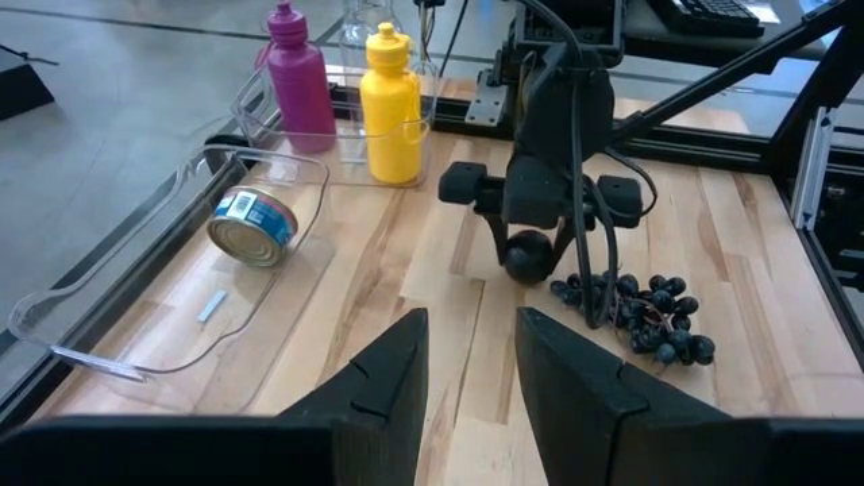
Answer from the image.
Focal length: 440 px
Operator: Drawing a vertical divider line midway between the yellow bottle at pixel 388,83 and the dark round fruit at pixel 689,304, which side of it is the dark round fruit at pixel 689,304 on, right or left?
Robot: Right.
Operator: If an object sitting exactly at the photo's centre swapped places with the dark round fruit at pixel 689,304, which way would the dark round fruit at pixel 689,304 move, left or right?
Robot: Left.
